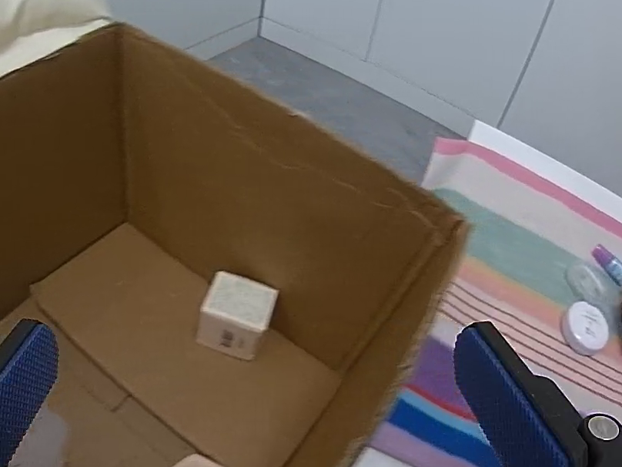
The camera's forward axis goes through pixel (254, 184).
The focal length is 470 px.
> What would the coordinates of the translucent square lid be in the camera's reference frame (x right, y up, z backward), in mm?
(-161, -206, -286)
